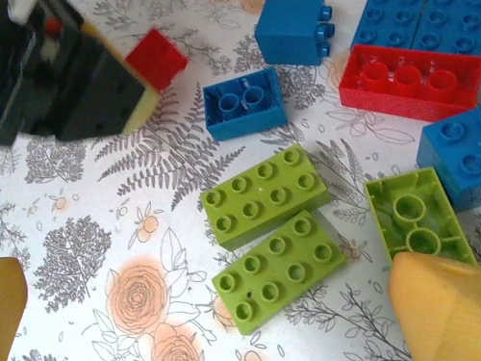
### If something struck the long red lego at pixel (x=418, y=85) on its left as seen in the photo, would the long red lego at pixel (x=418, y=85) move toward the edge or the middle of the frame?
the edge

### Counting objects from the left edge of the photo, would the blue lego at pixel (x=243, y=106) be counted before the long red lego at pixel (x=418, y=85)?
yes

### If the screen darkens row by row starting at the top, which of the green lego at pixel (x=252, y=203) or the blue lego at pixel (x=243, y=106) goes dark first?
the blue lego

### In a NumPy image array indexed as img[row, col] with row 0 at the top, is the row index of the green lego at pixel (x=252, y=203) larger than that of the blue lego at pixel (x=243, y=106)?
yes

